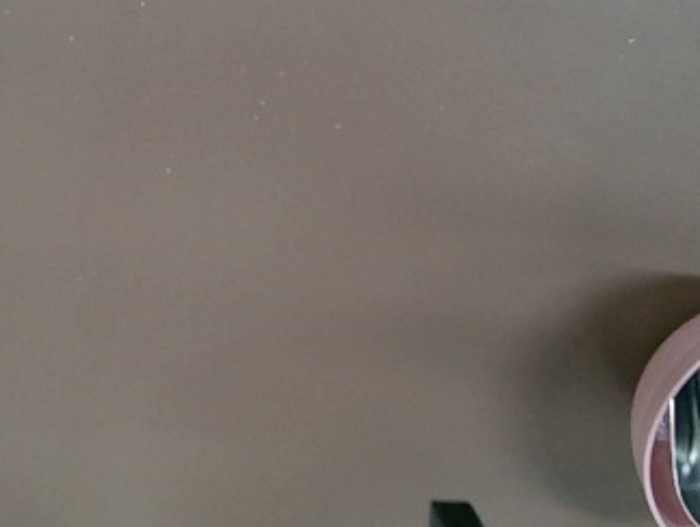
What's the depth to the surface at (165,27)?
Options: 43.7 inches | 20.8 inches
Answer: 20.8 inches
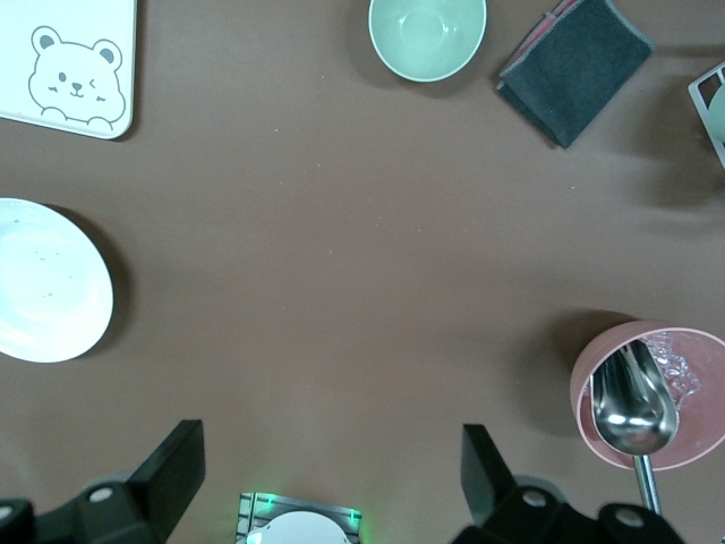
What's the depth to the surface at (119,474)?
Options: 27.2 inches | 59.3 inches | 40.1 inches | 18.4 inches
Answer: 27.2 inches
